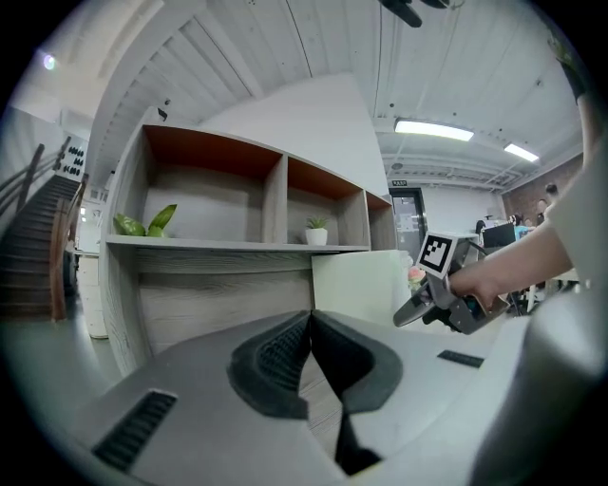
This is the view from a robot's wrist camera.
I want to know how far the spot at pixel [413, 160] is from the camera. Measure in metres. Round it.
about 2.22 m

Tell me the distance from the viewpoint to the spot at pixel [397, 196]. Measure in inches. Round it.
about 129 in

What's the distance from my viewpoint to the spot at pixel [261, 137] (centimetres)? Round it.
about 98 cm

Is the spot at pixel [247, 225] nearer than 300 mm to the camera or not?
no

